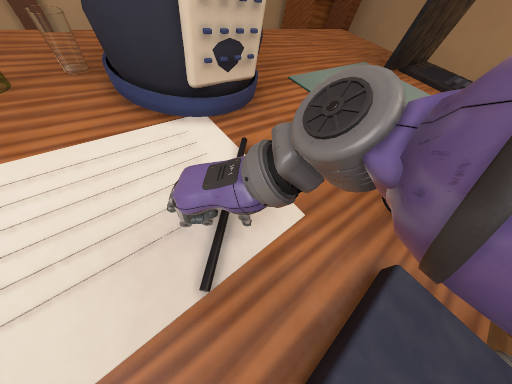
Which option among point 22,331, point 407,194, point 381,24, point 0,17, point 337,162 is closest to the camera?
point 407,194

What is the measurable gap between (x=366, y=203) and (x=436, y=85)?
1.186 m

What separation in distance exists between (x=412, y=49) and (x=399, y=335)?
139.6 centimetres

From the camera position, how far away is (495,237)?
0.053 metres

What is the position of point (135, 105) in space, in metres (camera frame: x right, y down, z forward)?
(-0.324, -0.233, 0.489)

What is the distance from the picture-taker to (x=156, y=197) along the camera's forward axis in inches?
13.36

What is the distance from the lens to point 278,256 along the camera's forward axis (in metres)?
0.319

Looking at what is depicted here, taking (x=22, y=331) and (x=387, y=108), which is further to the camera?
(x=22, y=331)

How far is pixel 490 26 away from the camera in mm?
1558

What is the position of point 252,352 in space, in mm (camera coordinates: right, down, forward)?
(-5, 210, 238)

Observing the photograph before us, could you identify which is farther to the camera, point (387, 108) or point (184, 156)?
point (184, 156)

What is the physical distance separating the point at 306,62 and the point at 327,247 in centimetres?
97.6

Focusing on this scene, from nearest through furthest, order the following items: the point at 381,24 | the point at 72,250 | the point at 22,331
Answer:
the point at 22,331 → the point at 72,250 → the point at 381,24

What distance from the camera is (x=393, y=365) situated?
220 mm

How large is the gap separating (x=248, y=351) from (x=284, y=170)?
248 mm

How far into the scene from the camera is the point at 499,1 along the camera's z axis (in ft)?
4.857

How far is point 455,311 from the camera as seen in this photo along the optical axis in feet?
1.042

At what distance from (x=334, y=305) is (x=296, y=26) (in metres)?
2.607

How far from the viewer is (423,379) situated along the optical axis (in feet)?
0.712

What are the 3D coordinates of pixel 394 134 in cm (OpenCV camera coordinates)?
(6.9, -2.9, 9.1)

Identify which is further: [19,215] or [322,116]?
[19,215]

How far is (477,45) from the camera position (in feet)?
5.402

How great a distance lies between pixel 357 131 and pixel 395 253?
1.251 feet
